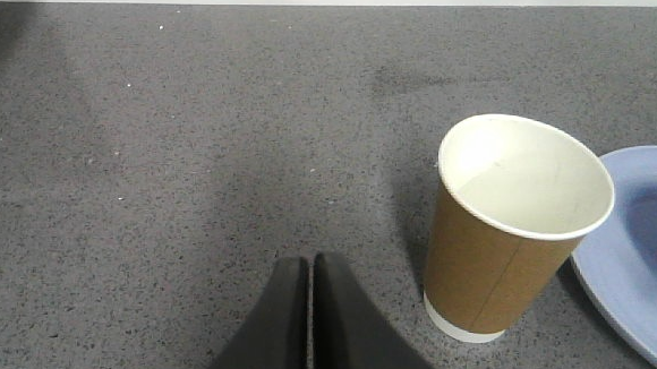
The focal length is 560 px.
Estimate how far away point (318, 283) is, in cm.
10.4
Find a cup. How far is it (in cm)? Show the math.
Position in the image: (525, 191)
Opposite edges: (424, 291), (564, 132)
Size in pixels = √((564 - 424)² + (291 - 132)²) = 212 px
True size ≈ 12.9 cm
Depth = focal length × true size / size in pixels = 560 × 12.9 / 212 = 34.1 cm
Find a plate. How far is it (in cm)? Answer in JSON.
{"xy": [630, 277], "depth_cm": 39.0}
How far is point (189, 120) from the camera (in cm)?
50.6
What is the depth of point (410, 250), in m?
0.408
